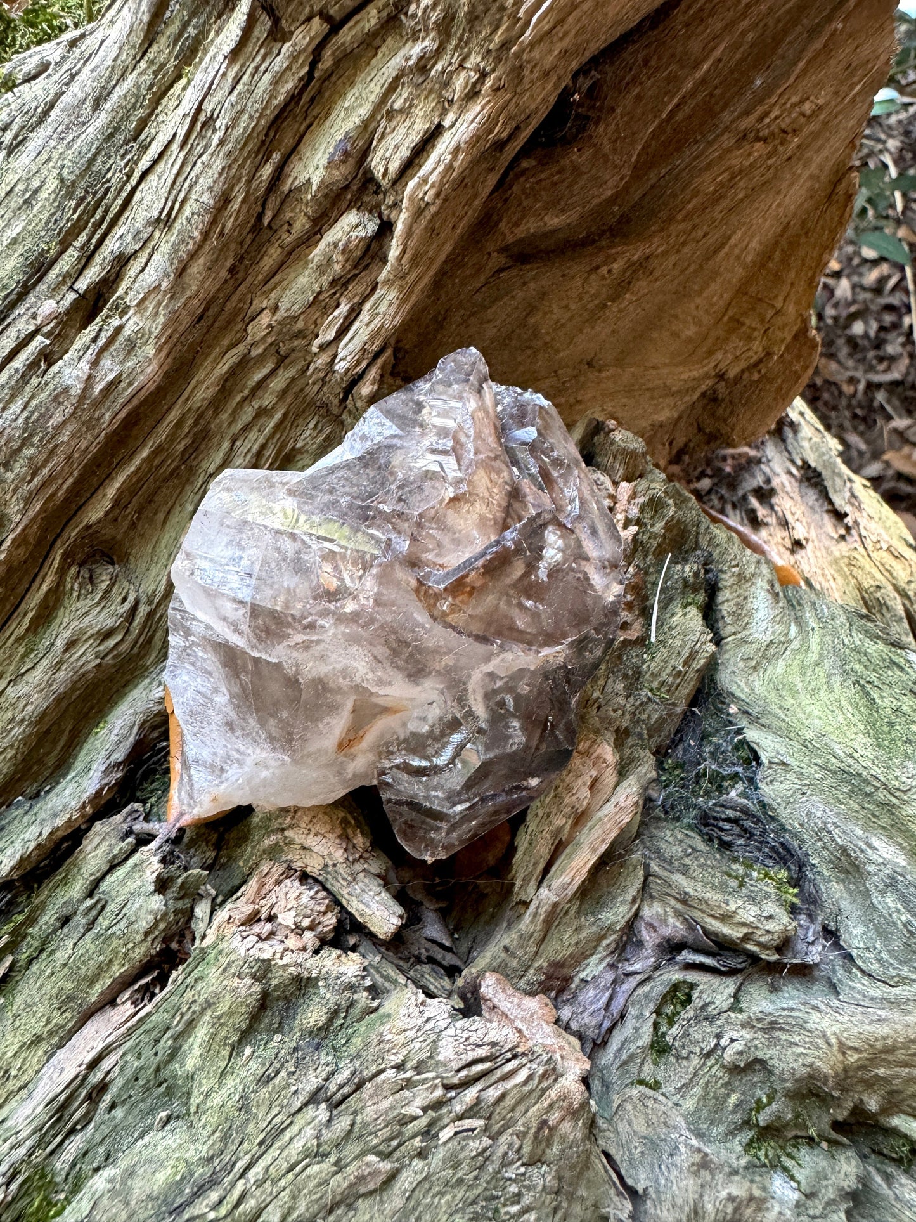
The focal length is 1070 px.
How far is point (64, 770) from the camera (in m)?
0.18
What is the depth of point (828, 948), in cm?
15.4
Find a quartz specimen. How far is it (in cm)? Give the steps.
Location: (397, 616)
Edges: (181, 821), (573, 448)
Span in the image = √((573 − 181)² + (821 − 448)²) = 541 px
True span ≈ 8.2 cm
Depth = focal length × true span / span in the image = 1070 × 8.2 / 541 = 16.2 cm
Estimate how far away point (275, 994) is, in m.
0.15
